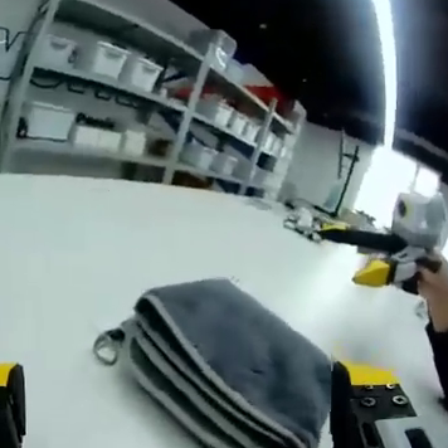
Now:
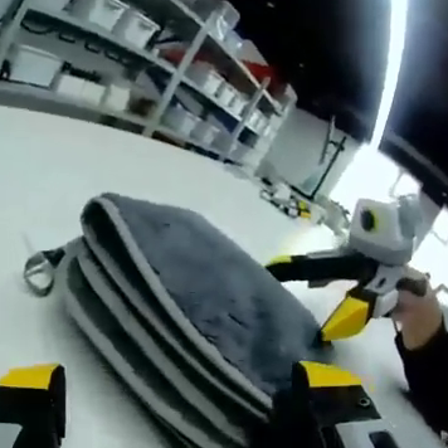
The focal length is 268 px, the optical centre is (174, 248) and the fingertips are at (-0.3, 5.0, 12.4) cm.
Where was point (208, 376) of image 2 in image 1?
[238, 415]
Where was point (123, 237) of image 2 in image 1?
[169, 323]
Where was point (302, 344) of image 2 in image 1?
[314, 379]
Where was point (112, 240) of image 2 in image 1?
[161, 326]
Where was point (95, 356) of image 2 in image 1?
[154, 404]
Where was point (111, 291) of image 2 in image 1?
[164, 361]
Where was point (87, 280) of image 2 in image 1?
[145, 354]
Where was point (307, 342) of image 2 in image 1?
[318, 377]
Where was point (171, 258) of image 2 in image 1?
[203, 328]
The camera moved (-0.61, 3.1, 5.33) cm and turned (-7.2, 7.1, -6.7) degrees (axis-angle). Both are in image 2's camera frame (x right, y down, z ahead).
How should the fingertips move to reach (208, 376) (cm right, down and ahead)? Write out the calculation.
Same point in image 1: (238, 415)
Lens distortion: too large to triangulate
Depth ≈ 10.7 cm
Right of the camera ≈ 1.5 cm
Down from the camera ≈ 5.6 cm
From the fingertips = (right, down, depth) - fingertips = (1.5, 5.6, 10.7) - (-0.3, 5.0, 12.4) = (1.8, 0.6, -1.7) cm
Between the fingers? yes
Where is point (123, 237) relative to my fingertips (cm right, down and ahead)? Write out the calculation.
Same point in image 1: (169, 323)
Lens distortion: small
Corrected for the turn = (169, 323) rotated by (7.2, -7.1, 6.7) degrees = (129, 285)
Parallax in y = 285 - 237 = 48 px
Pixels from centre = 285 - 248 = 37 px
Depth = (focal length * move down - pixels from centre * move ahead) / parallax = (268 * 3.1 - 37 * 5.33) / 48 = (830.8 - 197.21) / 48 = 633.59 / 48 = 13.2 cm
Right of the camera = (x - centre x) * depth / focal length = (123 - 174) * 13.2 / 268 = -2.5 cm
Down from the camera = (y - centre y) * depth / focal length = (237 - 248) * 13.2 / 268 = -0.5 cm
From the fingertips = (right, down, depth) - fingertips = (-2.5, -0.5, 13.2) - (-0.3, 5.0, 12.4) = (-2.2, -5.5, 0.8) cm
Between the fingers? no
